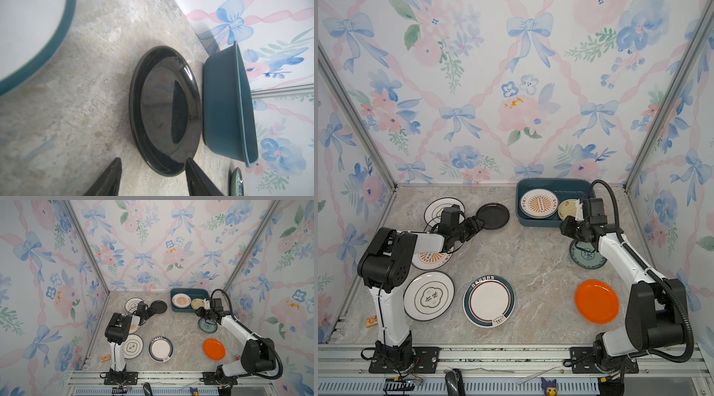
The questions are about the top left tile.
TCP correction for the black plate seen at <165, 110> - right by 1.4 cm, then up by 1.1 cm
